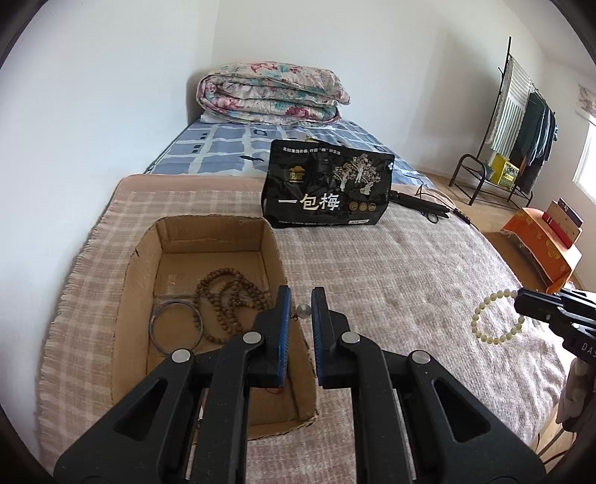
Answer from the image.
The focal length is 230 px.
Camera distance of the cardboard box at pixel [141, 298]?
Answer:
Roughly 21.2 cm from the viewpoint.
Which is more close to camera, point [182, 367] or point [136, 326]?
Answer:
Closer: point [182, 367]
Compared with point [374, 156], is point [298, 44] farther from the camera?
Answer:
Yes
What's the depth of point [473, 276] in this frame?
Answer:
About 37.6 cm.
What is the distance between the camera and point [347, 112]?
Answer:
Roughly 147.7 cm.
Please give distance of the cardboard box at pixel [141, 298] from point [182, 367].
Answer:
Around 21.0 cm, point to point.
